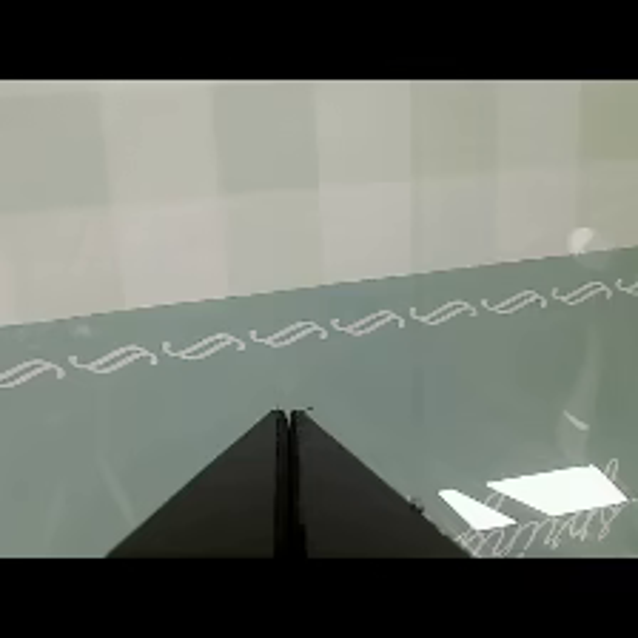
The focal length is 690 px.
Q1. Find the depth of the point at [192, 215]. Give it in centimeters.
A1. 25.1 centimeters.

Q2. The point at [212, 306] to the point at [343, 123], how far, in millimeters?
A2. 85 millimeters.

